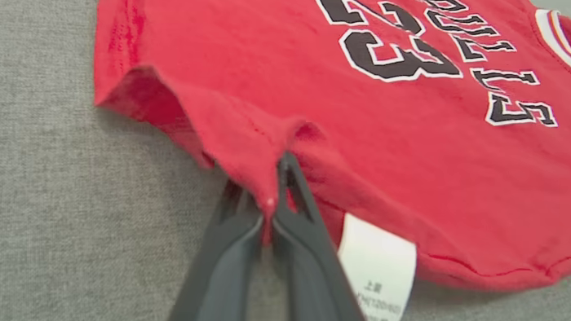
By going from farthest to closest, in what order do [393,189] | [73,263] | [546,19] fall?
[546,19]
[393,189]
[73,263]

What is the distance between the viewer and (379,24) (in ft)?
0.896

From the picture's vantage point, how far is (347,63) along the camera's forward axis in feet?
0.771

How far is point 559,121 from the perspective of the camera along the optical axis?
0.915 ft

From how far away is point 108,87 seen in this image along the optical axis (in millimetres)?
160

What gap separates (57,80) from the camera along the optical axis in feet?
0.516

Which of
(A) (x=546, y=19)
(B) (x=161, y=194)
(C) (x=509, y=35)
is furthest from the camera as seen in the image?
(A) (x=546, y=19)

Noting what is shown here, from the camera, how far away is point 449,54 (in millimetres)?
280

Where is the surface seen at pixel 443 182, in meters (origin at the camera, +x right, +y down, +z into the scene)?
(0.078, 0.011, 0.206)

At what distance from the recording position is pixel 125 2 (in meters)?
0.195

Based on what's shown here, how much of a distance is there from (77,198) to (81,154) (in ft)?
0.060

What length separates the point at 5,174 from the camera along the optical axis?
0.423ft

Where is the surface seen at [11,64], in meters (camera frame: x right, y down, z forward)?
(-0.114, -0.040, 0.153)

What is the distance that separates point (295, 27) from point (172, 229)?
5.97 inches

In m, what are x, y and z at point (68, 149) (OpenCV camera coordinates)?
(-0.081, -0.004, 0.142)

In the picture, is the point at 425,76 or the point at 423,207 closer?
the point at 423,207

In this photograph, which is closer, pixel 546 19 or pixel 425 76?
pixel 425 76

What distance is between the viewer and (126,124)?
15.7 centimetres

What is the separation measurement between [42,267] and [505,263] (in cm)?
18.5

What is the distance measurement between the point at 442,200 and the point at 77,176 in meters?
0.162

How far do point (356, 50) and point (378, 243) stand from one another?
159mm

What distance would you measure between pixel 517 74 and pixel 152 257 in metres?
0.287
